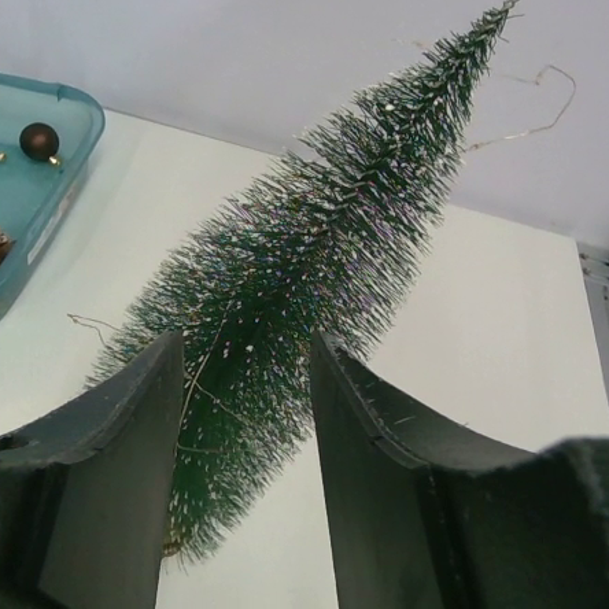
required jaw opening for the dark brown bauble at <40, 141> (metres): 0.045
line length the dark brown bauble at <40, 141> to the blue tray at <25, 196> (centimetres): 7.6
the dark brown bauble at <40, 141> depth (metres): 0.649
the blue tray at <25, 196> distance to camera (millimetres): 623
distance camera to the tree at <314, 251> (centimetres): 20.0
